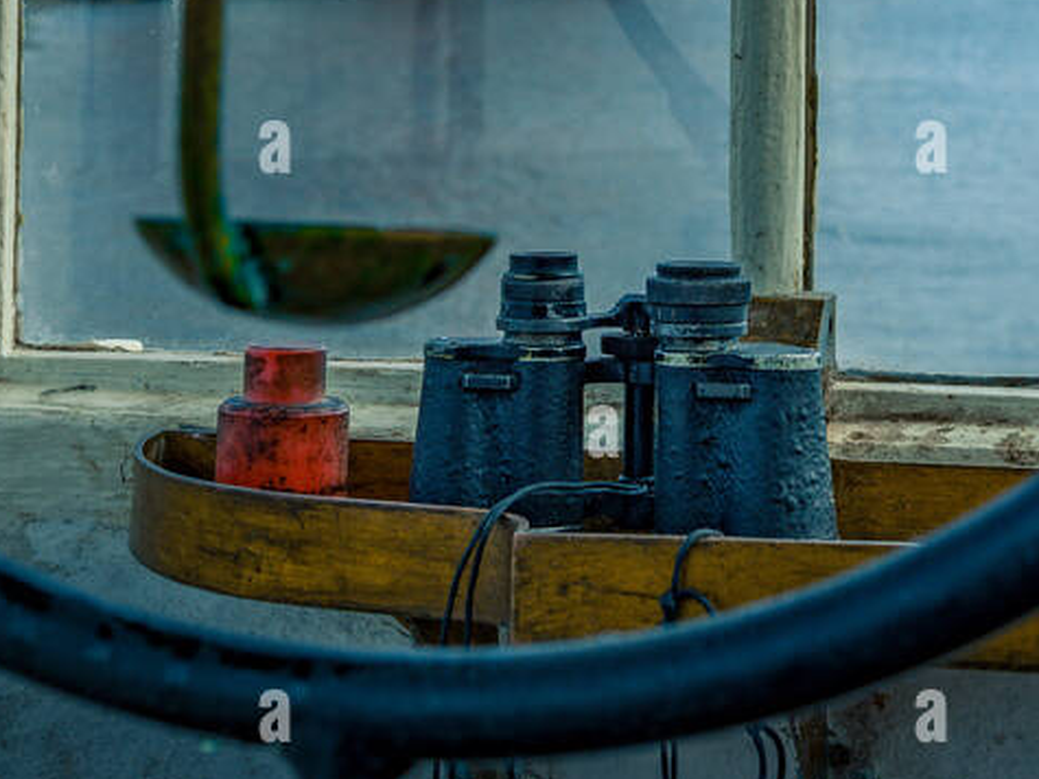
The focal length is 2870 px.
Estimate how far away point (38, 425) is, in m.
1.908
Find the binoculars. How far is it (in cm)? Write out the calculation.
Position in the image: (672, 405)
Edge pixels: (418, 379), (821, 427)
Span in pixels = √((821 - 418)² + (427 - 379)²) = 406 px
True span ≈ 20.0 cm
Depth = focal length × true span / span in pixels = 2870 × 20.0 / 406 = 141.4 cm
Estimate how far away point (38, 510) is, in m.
1.909
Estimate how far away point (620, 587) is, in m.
1.347
